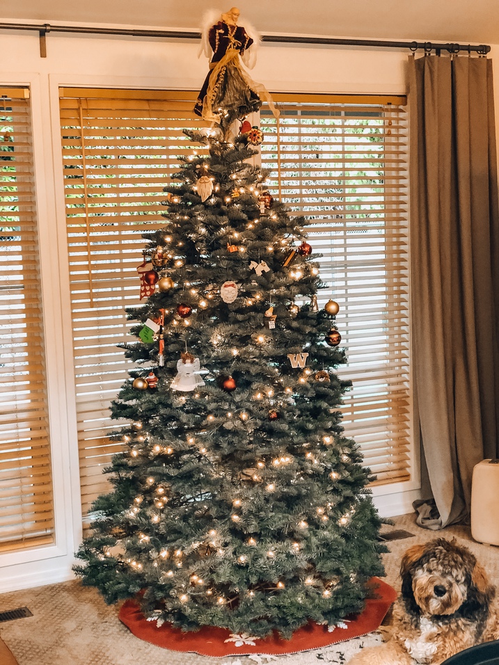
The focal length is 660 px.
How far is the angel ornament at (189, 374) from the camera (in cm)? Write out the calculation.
Endpoints: (187, 351), (187, 391)
True size ≈ 15.0 cm
Size in the image = 391 − 351 = 40 px
Distance = focal length × true size ÷ size in the image = 660 × 15.0 ÷ 40 = 247.5 cm
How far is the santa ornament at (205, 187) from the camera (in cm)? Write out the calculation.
Endpoints: (202, 176), (205, 200)
True size ≈ 9.5 cm
Size in the image = √((205 − 202)² + (200 − 176)²) = 24 px
Distance = focal length × true size ÷ size in the image = 660 × 9.5 ÷ 24 = 261.2 cm
